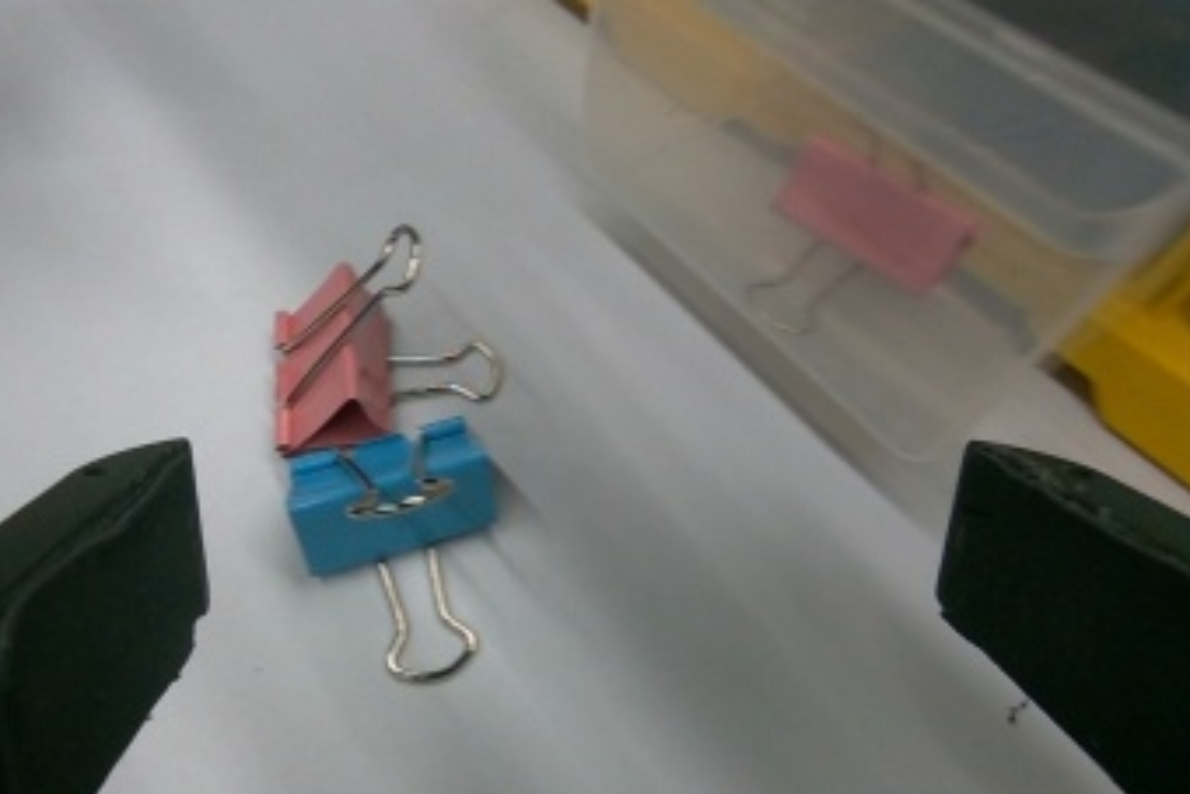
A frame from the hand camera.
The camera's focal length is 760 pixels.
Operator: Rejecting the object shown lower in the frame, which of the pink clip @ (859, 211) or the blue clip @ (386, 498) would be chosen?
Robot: the pink clip
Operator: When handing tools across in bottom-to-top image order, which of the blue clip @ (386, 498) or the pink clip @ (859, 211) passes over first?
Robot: the blue clip
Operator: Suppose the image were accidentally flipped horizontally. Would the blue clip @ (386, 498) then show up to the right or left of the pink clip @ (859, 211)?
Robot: right
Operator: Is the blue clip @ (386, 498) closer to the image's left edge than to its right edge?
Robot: yes
